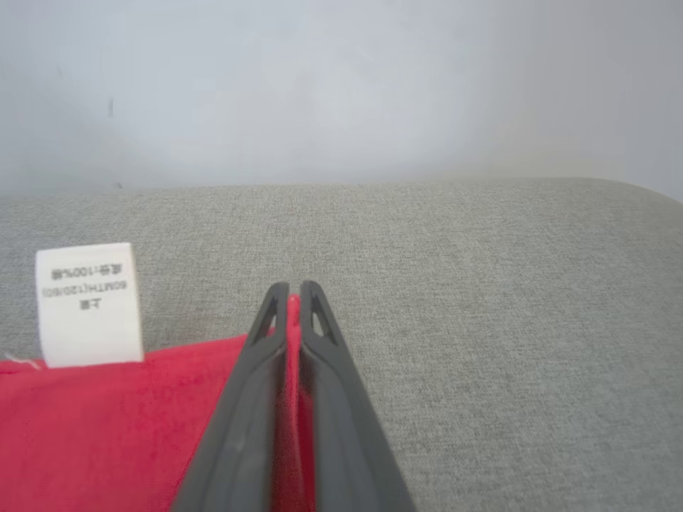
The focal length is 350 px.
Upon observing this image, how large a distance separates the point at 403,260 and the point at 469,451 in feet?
0.31

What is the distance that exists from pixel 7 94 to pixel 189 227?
25.5 cm

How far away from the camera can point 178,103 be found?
0.31m

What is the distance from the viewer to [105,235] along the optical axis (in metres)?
0.20

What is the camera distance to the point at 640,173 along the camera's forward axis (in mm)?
398

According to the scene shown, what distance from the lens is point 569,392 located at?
0.14 metres

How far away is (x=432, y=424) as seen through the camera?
0.13 meters

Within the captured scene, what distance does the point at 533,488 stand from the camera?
11.4 centimetres

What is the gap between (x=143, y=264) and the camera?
0.18 meters

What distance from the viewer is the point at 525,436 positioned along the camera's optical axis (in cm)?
12.6

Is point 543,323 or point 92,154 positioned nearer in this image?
point 543,323

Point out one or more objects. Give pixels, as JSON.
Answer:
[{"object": "jersey", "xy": [30, 427]}]

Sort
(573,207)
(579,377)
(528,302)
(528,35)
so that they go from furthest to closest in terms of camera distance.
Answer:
(528,35) > (573,207) > (528,302) > (579,377)

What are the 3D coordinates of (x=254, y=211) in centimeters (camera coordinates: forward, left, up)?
(21.8, 5.5, 2.8)

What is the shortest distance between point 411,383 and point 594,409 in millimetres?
70

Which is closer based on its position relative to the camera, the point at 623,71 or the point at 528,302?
the point at 528,302

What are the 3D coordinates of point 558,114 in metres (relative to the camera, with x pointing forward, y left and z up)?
(0.350, -0.201, 0.131)

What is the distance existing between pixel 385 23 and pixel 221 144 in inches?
6.85
